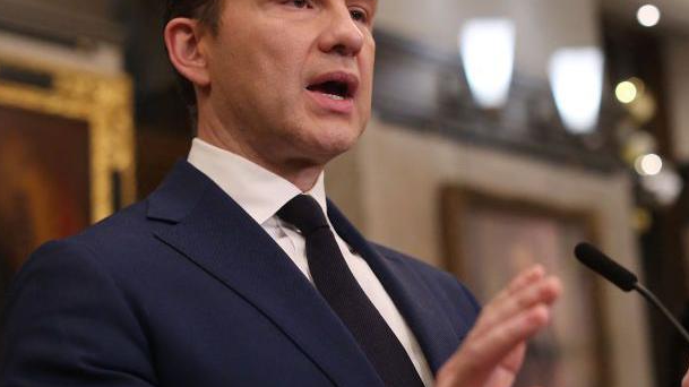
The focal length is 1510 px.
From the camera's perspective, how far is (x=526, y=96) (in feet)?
27.6

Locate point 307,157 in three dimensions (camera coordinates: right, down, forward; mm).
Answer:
(-52, -50, 2104)

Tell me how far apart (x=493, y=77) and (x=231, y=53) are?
556cm

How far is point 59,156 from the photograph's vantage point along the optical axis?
574 cm

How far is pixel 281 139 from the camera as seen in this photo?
6.86 ft

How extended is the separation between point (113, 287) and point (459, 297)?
0.70 m

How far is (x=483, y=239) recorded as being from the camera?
25.3ft

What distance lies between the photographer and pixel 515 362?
1.48 metres

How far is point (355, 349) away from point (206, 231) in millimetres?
276

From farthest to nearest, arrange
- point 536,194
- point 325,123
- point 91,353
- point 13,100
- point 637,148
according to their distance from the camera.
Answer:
point 637,148
point 536,194
point 13,100
point 325,123
point 91,353

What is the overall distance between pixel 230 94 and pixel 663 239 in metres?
8.94

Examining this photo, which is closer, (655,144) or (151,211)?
(151,211)

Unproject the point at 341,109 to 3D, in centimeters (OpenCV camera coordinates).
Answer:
(0, -12, 210)

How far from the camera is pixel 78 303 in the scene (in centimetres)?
181

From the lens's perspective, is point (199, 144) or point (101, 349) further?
point (199, 144)

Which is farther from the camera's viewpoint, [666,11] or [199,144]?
[666,11]

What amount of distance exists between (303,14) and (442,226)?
543 cm

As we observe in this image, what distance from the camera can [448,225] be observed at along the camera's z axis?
751 cm

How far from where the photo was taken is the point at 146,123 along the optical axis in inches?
256

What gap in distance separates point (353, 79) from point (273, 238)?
0.27m

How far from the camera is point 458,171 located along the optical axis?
25.6 ft

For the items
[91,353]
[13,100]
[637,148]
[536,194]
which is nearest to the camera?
[91,353]

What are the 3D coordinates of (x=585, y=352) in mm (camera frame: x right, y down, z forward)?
(1299, 857, 8126)
